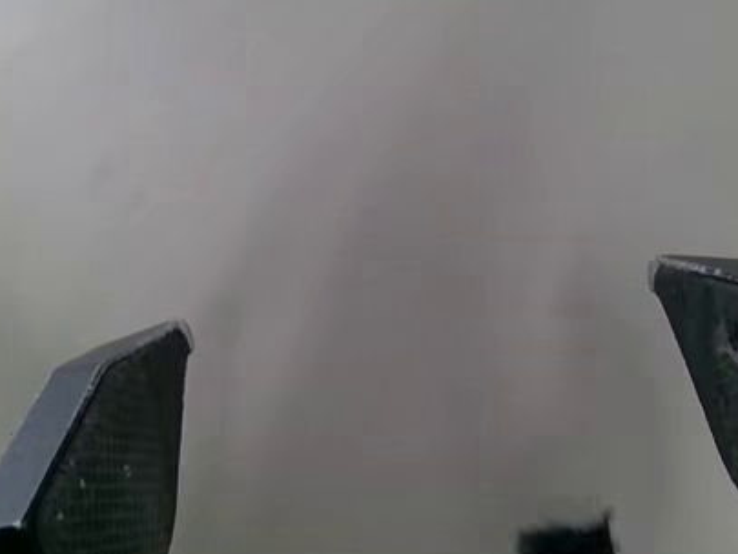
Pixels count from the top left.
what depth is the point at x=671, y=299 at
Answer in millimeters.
Roughly 101 millimeters from the viewpoint.
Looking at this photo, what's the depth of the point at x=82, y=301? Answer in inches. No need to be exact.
The point at x=82, y=301 sits about 6 inches away.
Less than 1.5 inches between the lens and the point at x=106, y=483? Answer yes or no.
No.
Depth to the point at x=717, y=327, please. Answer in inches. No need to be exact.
The camera is 3 inches from the point at x=717, y=327.
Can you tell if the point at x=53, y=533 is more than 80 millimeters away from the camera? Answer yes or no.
No.
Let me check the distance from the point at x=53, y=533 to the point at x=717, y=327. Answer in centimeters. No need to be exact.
Approximately 7 centimeters.
